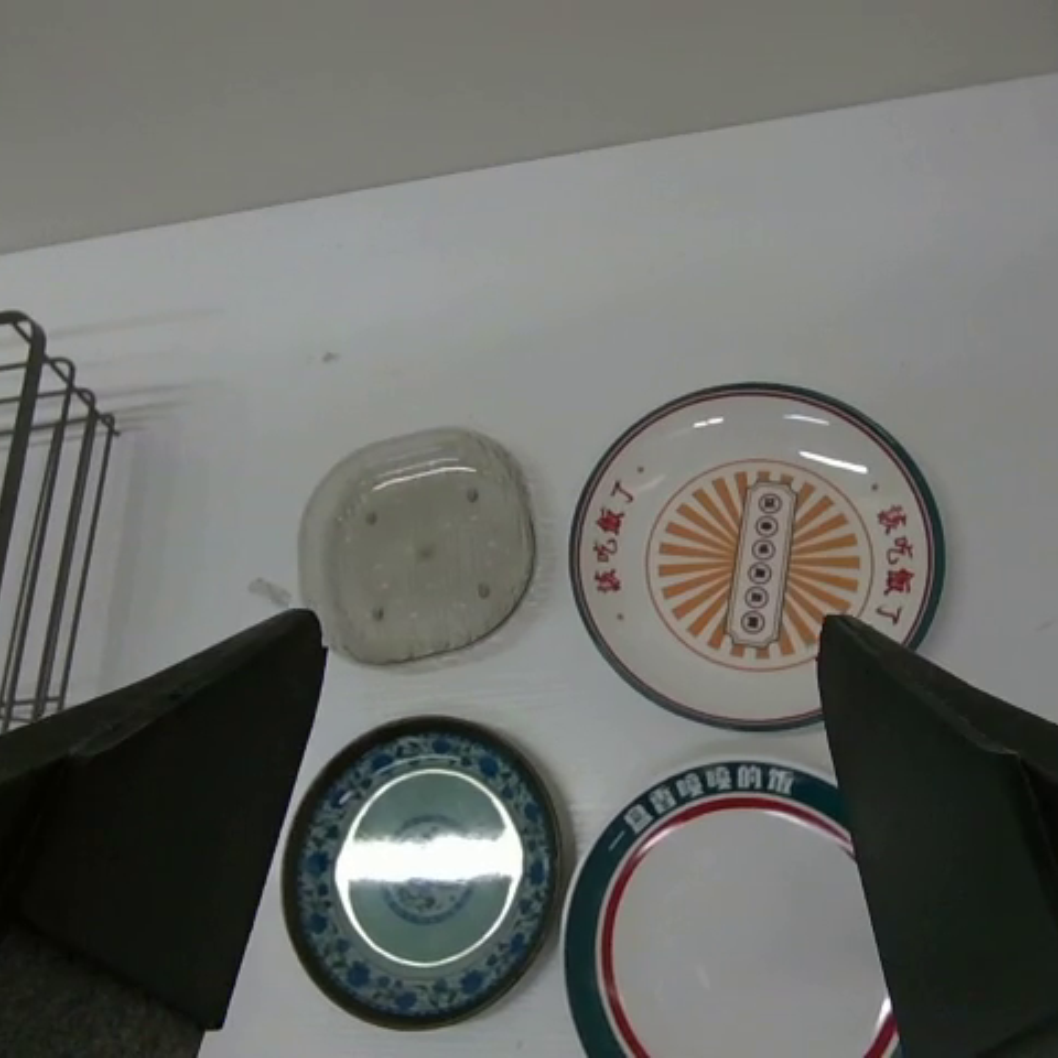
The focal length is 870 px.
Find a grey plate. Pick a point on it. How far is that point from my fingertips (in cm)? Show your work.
Where the fingertips would meet: pixel (564, 634), depth ~ 14.9 cm
Grey plate: pixel (422, 545), depth ~ 52.5 cm
Ahead = object depth - fingertip depth = 52.5 - 14.9 = 37.6 cm
Right of the fingertips ~ -10.1 cm
Down from the fingertips ~ -0.5 cm
Distance = sqrt(ahead**2 + right**2 + down**2) = sqrt(37.6**2 + (-10.1)**2 + (-0.5)**2) = 38.9 cm
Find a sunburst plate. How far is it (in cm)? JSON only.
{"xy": [757, 552], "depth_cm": 48.7}
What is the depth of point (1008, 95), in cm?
58.0
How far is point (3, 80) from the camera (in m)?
0.539
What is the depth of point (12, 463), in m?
0.460
